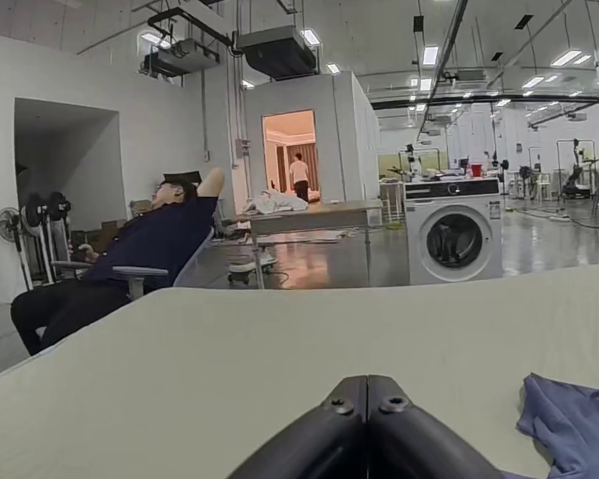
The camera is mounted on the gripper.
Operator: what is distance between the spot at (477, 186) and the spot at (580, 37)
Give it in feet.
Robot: Roughly 24.9 feet.
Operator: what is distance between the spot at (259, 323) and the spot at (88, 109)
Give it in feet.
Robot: Roughly 17.4 feet.
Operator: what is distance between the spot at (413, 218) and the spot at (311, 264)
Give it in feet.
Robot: Roughly 6.7 feet.
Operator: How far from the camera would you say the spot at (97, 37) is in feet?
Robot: About 21.4 feet from the camera.
